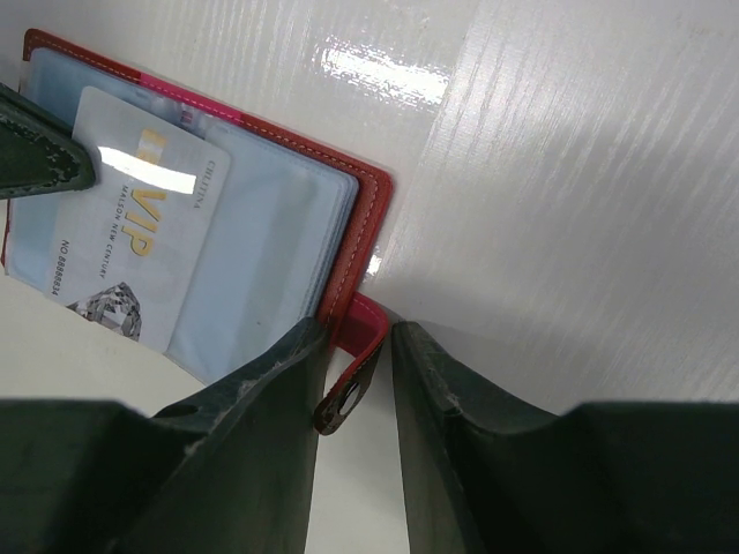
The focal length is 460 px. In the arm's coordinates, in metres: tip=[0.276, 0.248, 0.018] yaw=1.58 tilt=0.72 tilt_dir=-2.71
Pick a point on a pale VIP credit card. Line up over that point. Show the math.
Pale VIP credit card: pixel (129, 236)
Where the gripper would land: (361, 328)
Gap right in the image ~ -0.091 m
Gap up in the image ~ 0.027 m
Image right, in the arm's axes = (cos(yaw), sin(yaw)) = (cos(1.58), sin(1.58)) = (-0.009, 1.000)
Image up, in the arm's axes = (-sin(yaw), cos(yaw)) = (-1.000, -0.009)
Move = gap right * image right + gap up * image up = -0.091 * (-0.009, 1.000) + 0.027 * (-1.000, -0.009) = (-0.026, -0.091) m
Goal = tip + move = (0.276, 0.248) + (-0.026, -0.091) = (0.250, 0.157) m
Length of the move = sqrt((-0.026)**2 + (-0.091)**2) = 0.095 m
Lined up before moving (within 0.02 m)? 0.095 >= 0.02, so no
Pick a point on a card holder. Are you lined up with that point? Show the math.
Card holder: pixel (304, 274)
Where the gripper would land: (361, 328)
Gap right in the image ~ -0.018 m
Gap up in the image ~ 0.018 m
Image right, in the arm's axes = (cos(yaw), sin(yaw)) = (cos(1.58), sin(1.58)) = (-0.009, 1.000)
Image up, in the arm's axes = (-sin(yaw), cos(yaw)) = (-1.000, -0.009)
Move = gap right * image right + gap up * image up = -0.018 * (-0.009, 1.000) + 0.018 * (-1.000, -0.009) = (-0.018, -0.018) m
Goal = tip + move = (0.276, 0.248) + (-0.018, -0.018) = (0.258, 0.230) m
Length of the move = sqrt((-0.018)**2 + (-0.018)**2) = 0.025 m
Lined up (within 0.02 m)? 0.025 >= 0.02, so no
